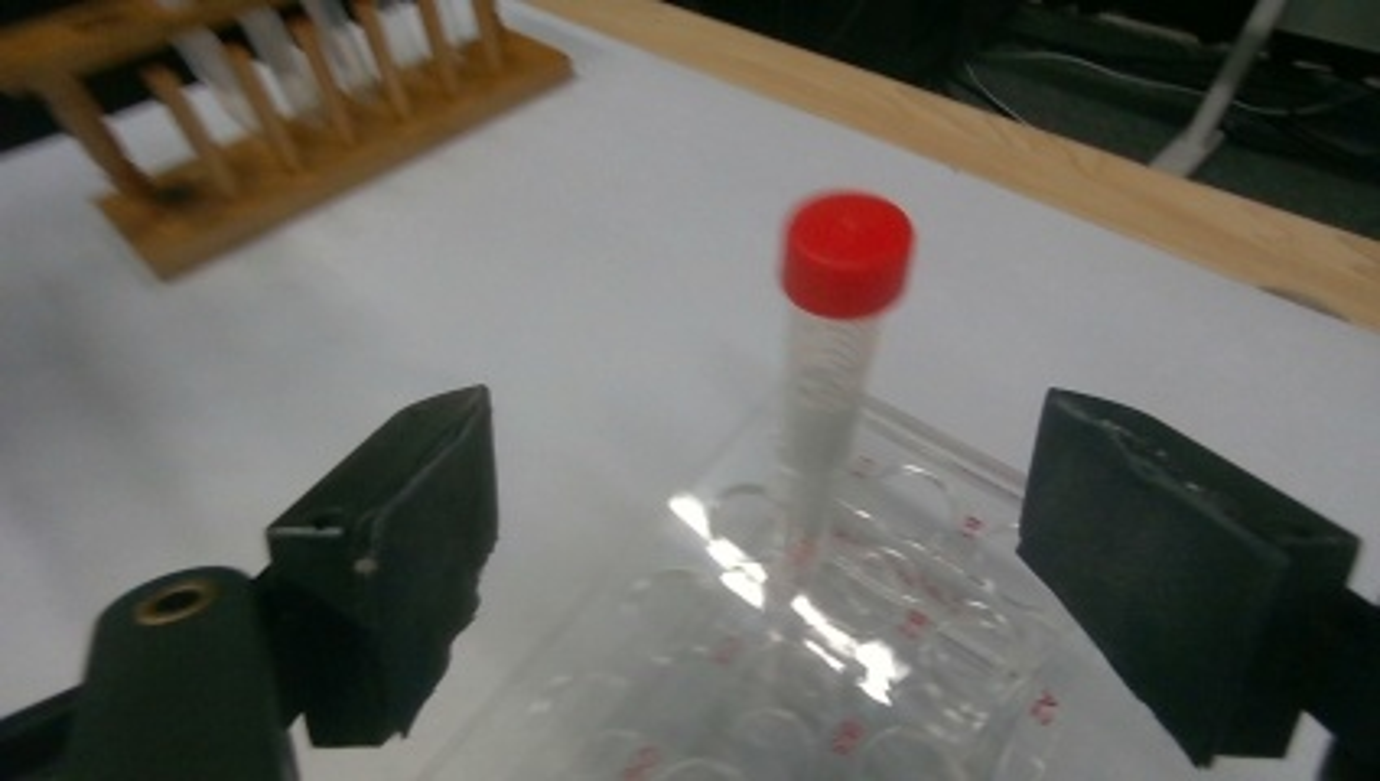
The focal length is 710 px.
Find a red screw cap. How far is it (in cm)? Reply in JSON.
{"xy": [851, 235], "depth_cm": 11.1}
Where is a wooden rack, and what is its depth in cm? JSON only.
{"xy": [190, 209], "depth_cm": 31.9}
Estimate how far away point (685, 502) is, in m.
0.228
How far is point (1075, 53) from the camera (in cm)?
167.8
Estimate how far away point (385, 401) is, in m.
0.260
